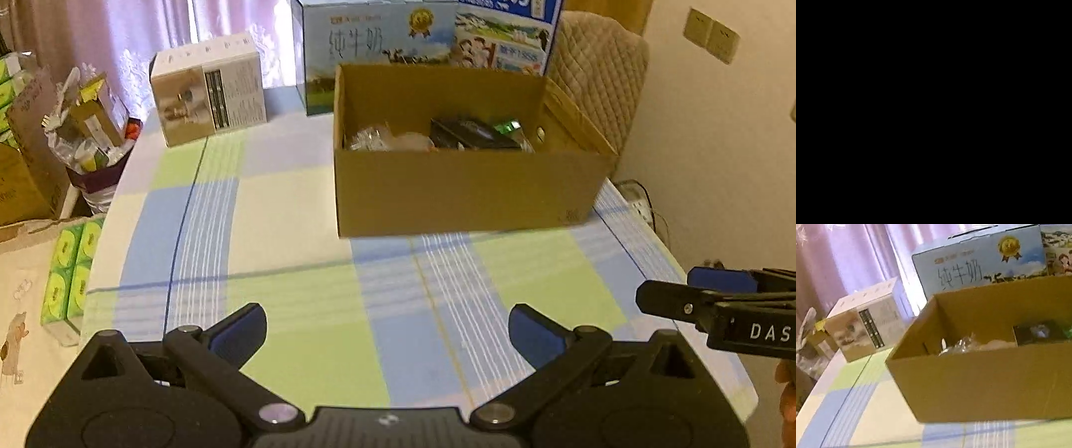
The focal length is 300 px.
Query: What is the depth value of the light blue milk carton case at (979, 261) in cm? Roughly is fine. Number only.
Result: 63
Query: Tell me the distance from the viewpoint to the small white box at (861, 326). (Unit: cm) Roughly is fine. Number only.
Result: 72
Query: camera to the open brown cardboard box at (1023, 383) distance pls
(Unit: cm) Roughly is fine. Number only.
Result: 36
